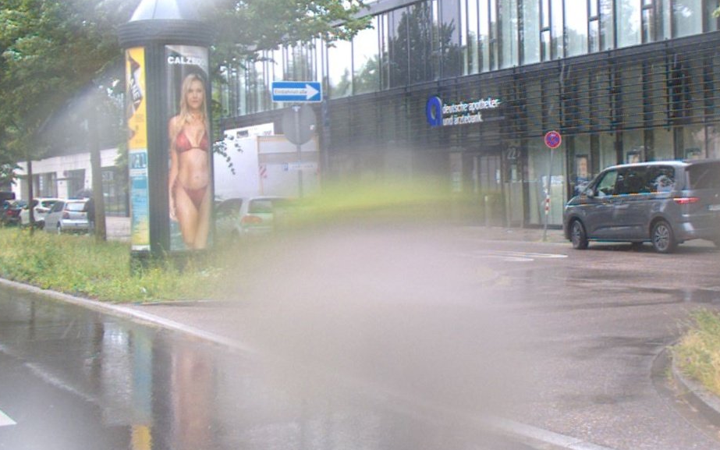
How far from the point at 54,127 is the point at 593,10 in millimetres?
16518

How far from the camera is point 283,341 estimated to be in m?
13.4

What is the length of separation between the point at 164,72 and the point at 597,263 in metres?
9.29

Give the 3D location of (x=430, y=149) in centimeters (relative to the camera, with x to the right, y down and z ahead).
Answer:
(267, -273, 4769)

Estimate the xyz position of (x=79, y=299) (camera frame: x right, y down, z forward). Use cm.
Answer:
(-433, 110, 1995)

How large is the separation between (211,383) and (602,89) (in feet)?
58.3

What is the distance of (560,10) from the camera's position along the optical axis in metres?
38.9

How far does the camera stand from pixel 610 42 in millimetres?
36457

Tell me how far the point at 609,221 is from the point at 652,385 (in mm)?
18731

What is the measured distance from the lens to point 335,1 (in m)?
26.6

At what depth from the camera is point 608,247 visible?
96.1ft

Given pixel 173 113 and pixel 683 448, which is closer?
pixel 683 448

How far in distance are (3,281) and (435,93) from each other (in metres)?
23.9

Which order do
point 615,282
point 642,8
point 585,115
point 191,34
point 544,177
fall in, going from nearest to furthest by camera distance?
point 615,282 < point 191,34 < point 642,8 < point 585,115 < point 544,177

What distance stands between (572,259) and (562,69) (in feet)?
42.3

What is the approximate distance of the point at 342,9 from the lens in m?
27.2

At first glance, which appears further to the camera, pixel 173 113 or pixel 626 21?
pixel 626 21

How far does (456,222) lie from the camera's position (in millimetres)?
44883

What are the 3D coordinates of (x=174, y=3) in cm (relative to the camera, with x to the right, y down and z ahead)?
(-325, -372, 2238)

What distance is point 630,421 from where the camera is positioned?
8290 mm

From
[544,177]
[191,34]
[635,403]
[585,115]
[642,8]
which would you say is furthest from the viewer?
[544,177]

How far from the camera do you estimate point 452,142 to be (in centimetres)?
5105
